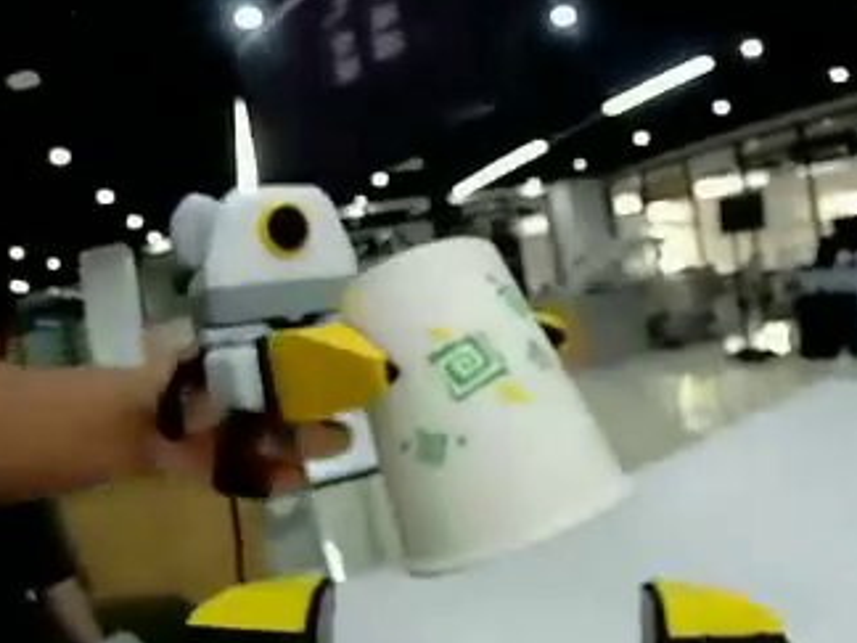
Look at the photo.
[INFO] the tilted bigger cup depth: 13.6 cm
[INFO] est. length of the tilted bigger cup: 8.3 cm
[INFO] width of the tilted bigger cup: 5.3 cm
